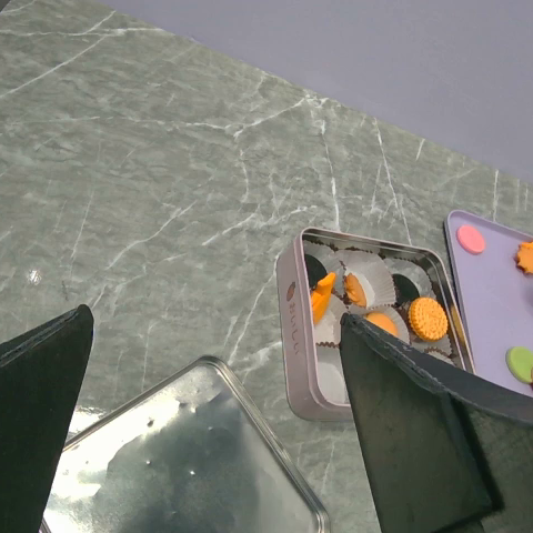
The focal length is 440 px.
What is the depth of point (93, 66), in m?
0.537
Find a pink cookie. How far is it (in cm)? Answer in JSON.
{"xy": [471, 239], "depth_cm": 60.6}
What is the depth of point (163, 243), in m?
0.447
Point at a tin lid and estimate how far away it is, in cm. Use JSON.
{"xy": [187, 460], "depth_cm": 35.4}
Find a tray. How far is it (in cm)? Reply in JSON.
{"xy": [508, 311], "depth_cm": 56.5}
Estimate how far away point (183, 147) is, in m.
0.520
